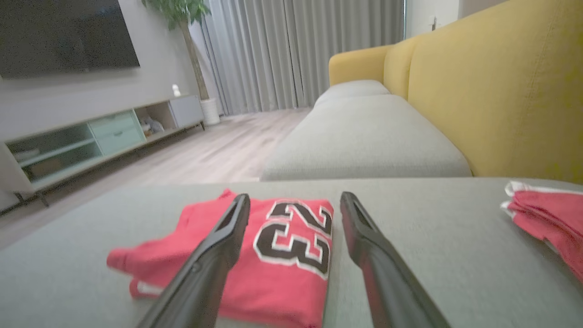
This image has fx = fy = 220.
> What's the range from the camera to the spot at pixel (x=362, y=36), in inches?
Close to 118.0 inches.
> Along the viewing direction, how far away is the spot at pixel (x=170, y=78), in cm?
Depth: 285.4 centimeters.
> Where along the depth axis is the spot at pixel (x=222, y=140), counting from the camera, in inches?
94.7 inches, roughly.
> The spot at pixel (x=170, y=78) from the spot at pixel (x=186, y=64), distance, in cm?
Around 43.8 centimeters.
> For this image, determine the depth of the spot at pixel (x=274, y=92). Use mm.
I'd estimate 3635 millimeters.
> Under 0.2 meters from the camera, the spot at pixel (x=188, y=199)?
no
